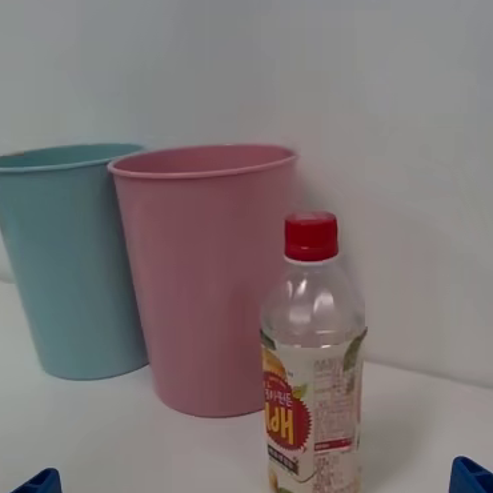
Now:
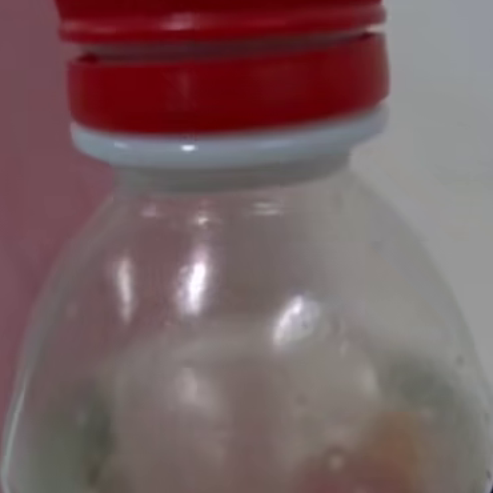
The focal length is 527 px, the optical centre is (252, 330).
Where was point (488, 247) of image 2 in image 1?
[436, 290]
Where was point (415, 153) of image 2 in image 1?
[398, 243]
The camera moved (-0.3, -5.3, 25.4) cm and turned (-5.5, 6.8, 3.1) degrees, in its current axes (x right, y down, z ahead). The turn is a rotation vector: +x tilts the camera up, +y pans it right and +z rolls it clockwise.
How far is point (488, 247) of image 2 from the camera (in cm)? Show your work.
In image 1: (436, 290)
Lens distortion: small
Corrected for the turn = (436, 290) rotated by (5.5, -6.8, -3.1) degrees = (366, 233)
Disparity in x = 366 - 488 = -122 px
Pixels from centre = 366 - 252 = 114 px
Depth = (focal length × move right - pixels from centre × move ahead) / disparity = (527 × (-0.3) - 114 × 25.4) / (-122) = (-158.1 - 2895.6) / (-122) = -3053.7 / (-122) = 25.0 cm
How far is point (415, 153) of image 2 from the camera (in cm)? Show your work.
In image 1: (398, 243)
Lens distortion: small
Corrected for the turn = (398, 243) rotated by (5.5, -6.8, -3.1) degrees = (329, 187)
Disparity in x = 329 - 415 = -86 px
Pixels from centre = 329 - 252 = 77 px
Depth = (focal length × move right - pixels from centre × move ahead) / disparity = (527 × (-0.3) - 77 × 25.4) / (-86) = (-158.1 - 1955.8) / (-86) = -2113.9 / (-86) = 24.6 cm
